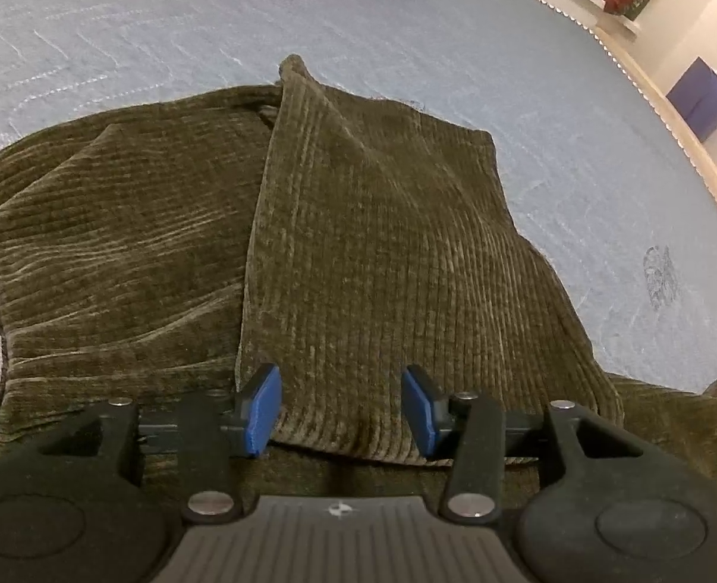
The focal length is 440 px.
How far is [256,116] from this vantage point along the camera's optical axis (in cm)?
34.8

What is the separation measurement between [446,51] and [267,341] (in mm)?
564

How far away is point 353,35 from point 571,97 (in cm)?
45.3

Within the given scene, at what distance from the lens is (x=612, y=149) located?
2.159ft

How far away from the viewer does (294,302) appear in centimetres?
23.5

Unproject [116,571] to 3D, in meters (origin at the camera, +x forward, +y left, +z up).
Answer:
(0.043, 0.031, -0.037)

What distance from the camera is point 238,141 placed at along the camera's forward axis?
1.067 feet

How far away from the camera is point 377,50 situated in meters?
0.510

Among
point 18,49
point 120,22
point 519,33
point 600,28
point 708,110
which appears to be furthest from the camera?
point 600,28

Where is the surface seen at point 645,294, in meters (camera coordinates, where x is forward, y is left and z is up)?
(0.458, -0.346, -0.008)

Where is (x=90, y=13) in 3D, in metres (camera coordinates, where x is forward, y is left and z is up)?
(0.363, 0.302, 0.312)

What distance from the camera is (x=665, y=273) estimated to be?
0.510 m

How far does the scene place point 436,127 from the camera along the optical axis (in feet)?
1.347

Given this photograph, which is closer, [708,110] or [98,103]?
[98,103]

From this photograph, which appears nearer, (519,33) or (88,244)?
(88,244)

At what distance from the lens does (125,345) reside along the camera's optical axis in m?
0.196

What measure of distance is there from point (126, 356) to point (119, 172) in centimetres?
13.6

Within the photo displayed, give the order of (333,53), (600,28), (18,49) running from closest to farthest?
(18,49), (333,53), (600,28)

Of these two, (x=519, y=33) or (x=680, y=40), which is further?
(x=680, y=40)

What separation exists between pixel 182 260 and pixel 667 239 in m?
0.669

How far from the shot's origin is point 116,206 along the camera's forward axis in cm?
24.8

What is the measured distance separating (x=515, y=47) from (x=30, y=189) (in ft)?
2.776

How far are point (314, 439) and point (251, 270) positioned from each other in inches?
3.69
